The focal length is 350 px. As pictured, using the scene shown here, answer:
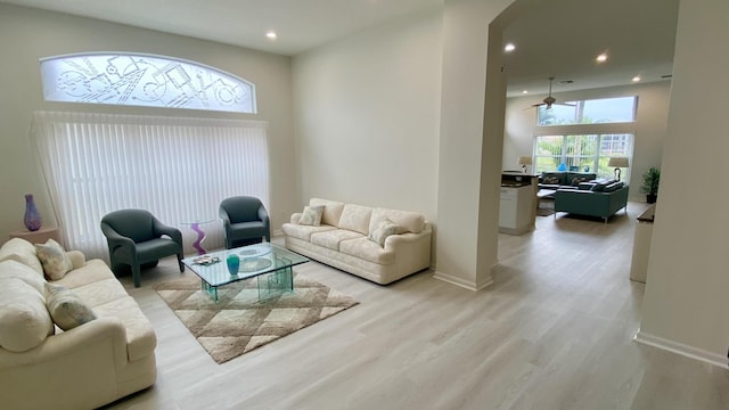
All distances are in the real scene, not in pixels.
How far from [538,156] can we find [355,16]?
9.87 metres

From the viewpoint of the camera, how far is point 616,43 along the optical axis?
18.2 ft

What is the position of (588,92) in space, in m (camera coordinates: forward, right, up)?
(10.62, 6.83, 3.43)

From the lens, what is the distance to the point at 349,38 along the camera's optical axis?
531 cm

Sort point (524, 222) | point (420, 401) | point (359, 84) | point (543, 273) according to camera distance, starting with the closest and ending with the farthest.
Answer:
point (420, 401) < point (543, 273) < point (359, 84) < point (524, 222)

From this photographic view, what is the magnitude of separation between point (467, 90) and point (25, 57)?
5172 mm

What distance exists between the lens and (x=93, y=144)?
181 inches

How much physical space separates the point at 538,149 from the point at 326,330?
1141cm

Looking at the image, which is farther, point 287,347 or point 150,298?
point 150,298

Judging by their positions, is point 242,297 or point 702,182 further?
point 242,297

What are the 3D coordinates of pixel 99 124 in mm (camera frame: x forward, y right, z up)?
(4621, -3517, 1066)

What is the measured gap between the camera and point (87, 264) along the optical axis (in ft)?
12.7

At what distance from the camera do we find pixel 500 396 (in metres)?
2.28

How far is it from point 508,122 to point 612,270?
902 cm

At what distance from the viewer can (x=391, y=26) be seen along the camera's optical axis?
4.70 meters

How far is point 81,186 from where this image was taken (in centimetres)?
456

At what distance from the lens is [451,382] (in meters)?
2.43

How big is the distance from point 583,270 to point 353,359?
3533mm

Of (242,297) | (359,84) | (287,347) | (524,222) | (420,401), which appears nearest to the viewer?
(420,401)

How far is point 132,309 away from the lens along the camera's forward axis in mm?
2801

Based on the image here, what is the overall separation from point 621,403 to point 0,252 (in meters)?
5.00

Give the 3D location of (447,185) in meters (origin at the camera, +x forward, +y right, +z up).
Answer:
(4.15, 0.98, 0.24)

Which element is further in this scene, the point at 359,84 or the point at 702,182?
the point at 359,84
